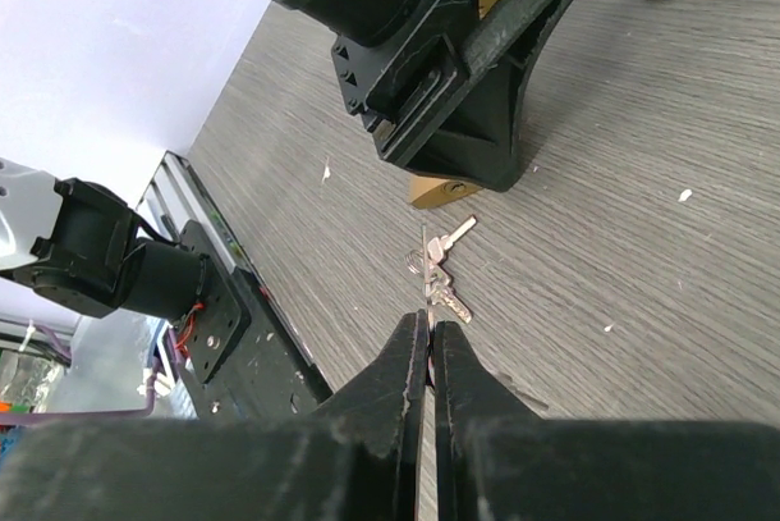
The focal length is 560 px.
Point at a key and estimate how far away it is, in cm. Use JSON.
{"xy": [440, 245], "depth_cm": 30.8}
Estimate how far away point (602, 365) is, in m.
0.22
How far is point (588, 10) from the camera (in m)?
0.29
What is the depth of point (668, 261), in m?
0.22
